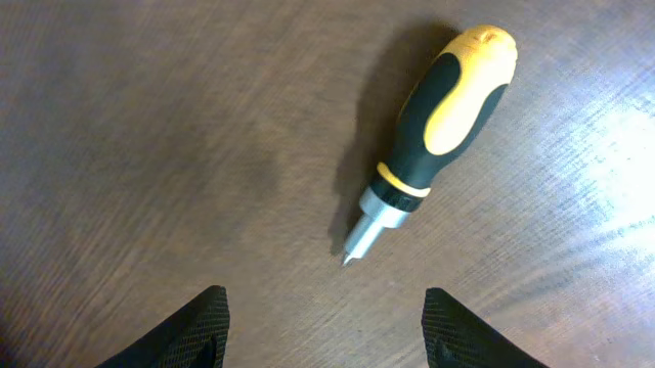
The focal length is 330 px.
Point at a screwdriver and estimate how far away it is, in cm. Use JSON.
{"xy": [451, 102], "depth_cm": 12.5}
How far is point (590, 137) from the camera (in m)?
0.14
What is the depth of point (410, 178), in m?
0.14
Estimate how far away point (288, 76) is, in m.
0.15
